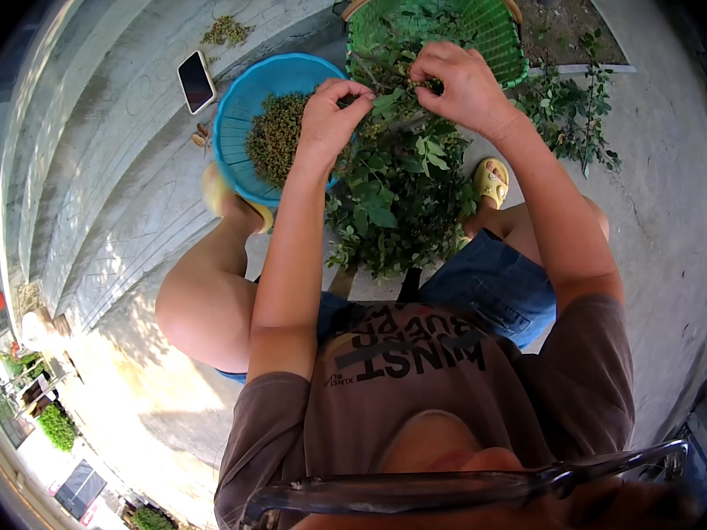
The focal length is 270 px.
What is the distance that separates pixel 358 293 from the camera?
90.4cm

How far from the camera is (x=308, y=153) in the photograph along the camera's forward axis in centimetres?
26.6

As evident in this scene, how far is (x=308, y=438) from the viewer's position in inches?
7.84

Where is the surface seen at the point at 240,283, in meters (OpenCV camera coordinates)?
(-0.168, 0.026, 0.381)

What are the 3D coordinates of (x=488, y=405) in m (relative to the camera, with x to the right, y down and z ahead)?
(0.122, 0.126, 0.202)

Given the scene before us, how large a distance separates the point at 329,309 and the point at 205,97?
0.540 metres

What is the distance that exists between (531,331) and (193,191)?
3.012 feet

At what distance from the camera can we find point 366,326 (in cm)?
37.8

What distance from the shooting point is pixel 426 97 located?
10.09 inches

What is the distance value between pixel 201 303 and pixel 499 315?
41.3 centimetres

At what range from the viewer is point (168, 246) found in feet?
2.586

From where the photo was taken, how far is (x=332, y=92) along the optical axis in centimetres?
26.0

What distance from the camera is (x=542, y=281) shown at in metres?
0.303

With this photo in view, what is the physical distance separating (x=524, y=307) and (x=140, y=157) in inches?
37.89

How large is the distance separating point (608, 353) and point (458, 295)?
0.284 m

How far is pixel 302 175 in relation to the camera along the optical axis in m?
0.274

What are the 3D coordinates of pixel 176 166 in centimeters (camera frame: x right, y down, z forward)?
(-56.9, -32.2, 70.2)
